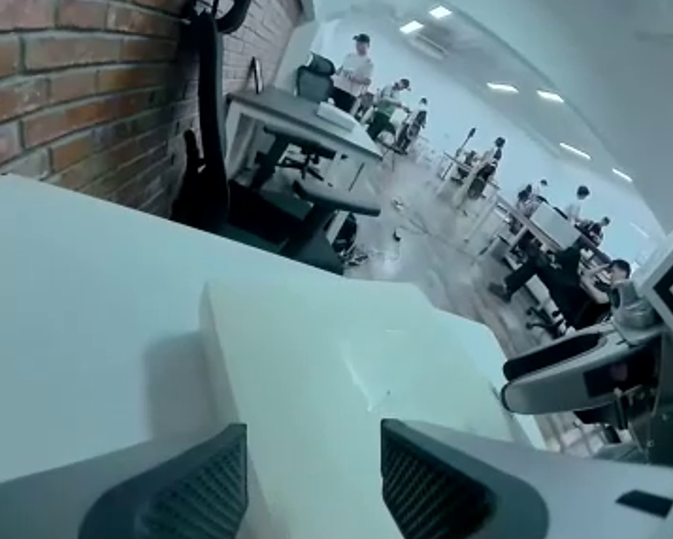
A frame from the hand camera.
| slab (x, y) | 357,379 |
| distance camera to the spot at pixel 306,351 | 0.197 meters |
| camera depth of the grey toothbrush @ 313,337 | no grey toothbrush in view |
